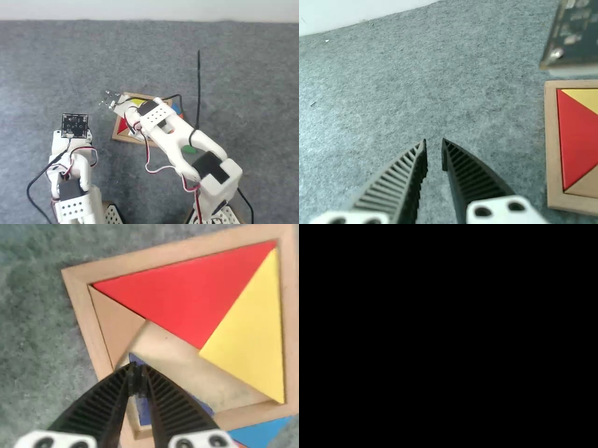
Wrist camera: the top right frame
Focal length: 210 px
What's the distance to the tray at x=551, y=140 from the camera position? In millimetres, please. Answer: about 184 mm
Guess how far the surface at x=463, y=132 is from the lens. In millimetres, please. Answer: about 220 mm
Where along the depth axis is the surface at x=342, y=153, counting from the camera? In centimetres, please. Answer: about 25.2 cm
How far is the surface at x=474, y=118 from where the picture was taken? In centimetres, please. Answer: about 22.8 cm
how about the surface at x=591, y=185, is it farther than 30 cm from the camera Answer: no
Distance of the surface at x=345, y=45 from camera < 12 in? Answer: no
